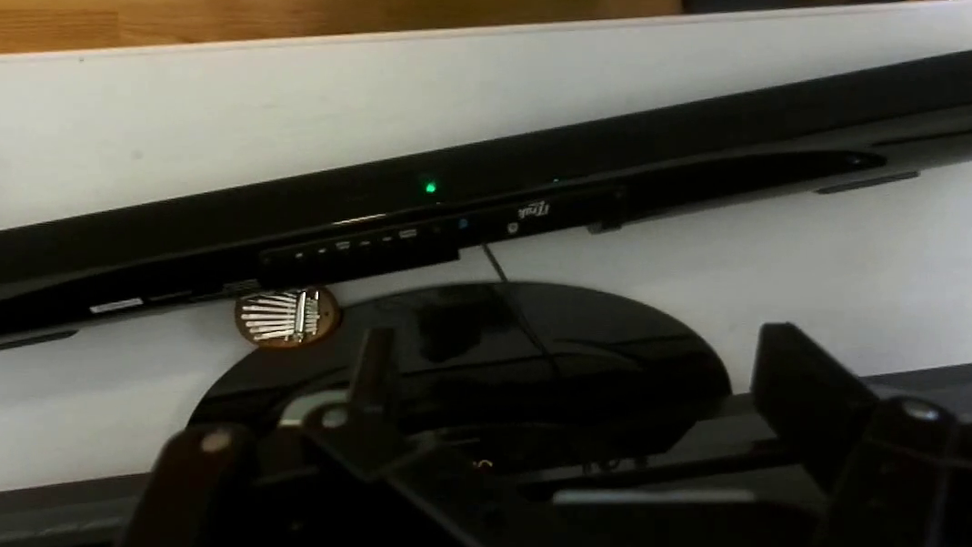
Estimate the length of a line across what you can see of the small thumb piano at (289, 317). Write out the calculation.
Physical size ≈ 7.1 cm
Edge pixels: (236, 324), (340, 312)
Size in the image = √((340 - 236)² + (324 - 312)²) = 105 px
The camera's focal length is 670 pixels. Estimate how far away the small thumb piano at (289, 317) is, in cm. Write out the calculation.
Depth = focal length × physical size / size in the image = 670 × 7.1 / 105 = 45.3 cm
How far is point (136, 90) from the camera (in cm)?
44.7
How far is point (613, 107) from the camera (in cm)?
46.0
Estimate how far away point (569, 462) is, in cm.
39.7
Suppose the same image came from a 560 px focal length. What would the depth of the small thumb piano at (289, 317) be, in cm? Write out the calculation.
Depth = focal length × physical size / size in the image = 560 × 7.1 / 105 = 37.9 cm
